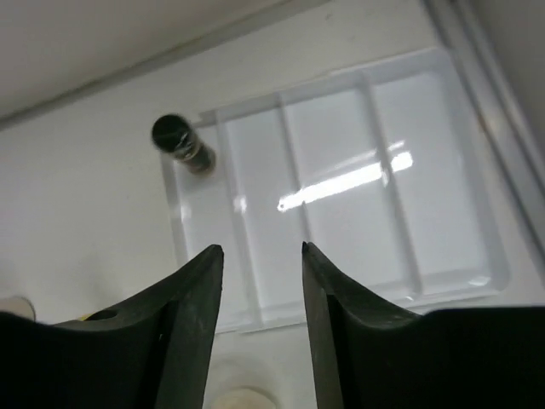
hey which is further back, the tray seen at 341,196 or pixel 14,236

Probably pixel 14,236.

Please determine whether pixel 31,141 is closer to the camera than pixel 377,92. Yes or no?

no

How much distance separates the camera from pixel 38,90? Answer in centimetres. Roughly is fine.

Roughly 47 cm.

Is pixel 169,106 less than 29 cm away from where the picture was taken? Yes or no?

no

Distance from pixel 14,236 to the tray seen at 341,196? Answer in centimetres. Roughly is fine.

Around 44 cm.

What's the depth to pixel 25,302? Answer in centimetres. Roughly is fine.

44 cm from the camera.

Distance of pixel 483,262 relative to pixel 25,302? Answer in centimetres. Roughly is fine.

56 cm

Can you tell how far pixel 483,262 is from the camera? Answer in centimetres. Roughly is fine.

Estimated at 36 cm.

